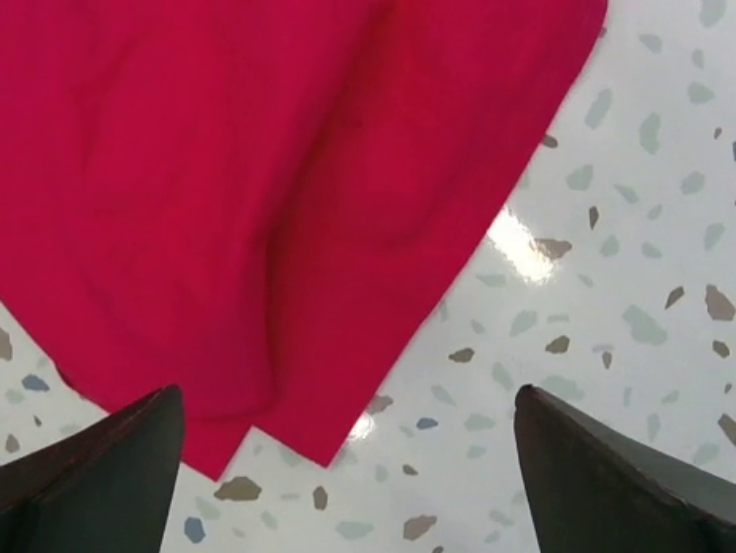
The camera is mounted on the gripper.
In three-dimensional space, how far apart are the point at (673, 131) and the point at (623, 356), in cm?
It's about 11.2 centimeters.
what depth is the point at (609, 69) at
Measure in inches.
It's 12.0 inches away.
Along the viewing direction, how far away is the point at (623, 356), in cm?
It's 31.8 centimeters away.
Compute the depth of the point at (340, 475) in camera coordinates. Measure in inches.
That's 13.1 inches.
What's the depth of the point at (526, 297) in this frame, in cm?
About 31.8 centimeters.
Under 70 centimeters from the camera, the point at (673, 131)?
yes
